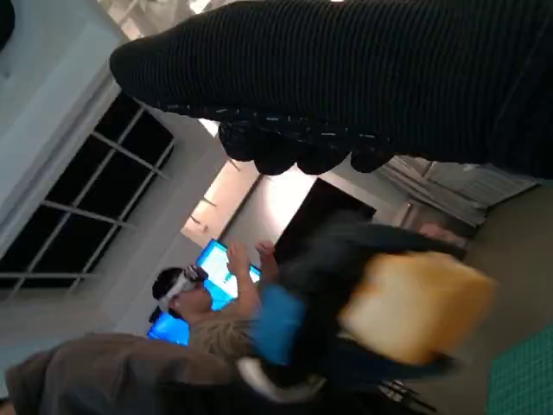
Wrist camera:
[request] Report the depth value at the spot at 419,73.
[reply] About 58 mm.
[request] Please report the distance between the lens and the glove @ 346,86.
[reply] About 63 mm.
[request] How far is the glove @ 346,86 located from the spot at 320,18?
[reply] About 14 mm.
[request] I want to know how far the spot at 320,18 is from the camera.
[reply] About 64 mm.
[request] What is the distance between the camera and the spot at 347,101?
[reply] About 64 mm.
